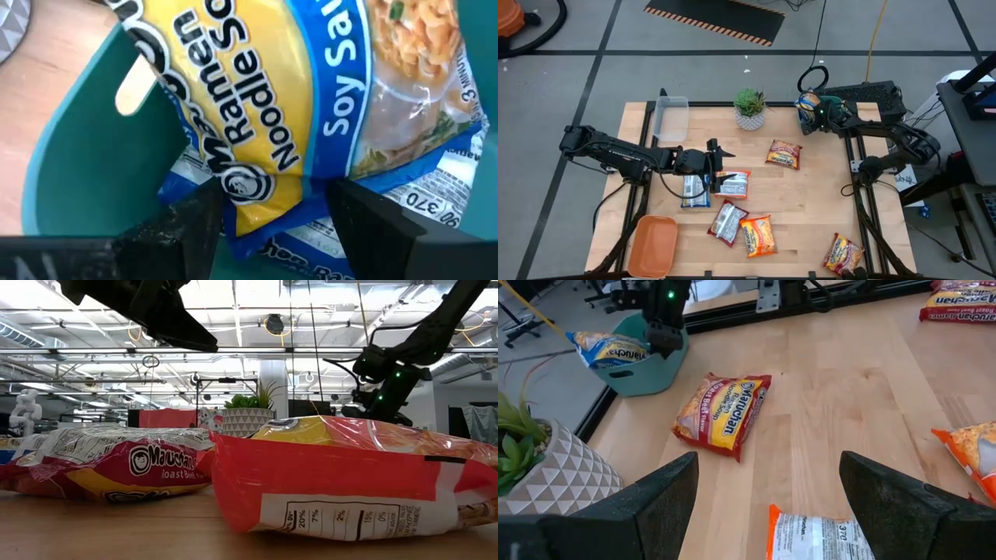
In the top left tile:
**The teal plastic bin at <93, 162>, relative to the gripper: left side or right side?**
Left.

